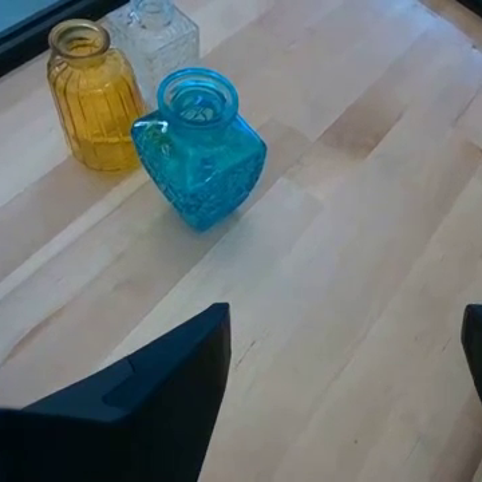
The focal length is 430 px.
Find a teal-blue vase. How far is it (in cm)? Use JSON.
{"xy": [200, 146], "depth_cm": 26.8}
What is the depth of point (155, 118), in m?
0.272
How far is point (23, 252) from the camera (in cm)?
32.1
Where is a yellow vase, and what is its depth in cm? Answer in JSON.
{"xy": [90, 71], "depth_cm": 28.3}
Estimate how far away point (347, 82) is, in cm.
45.6
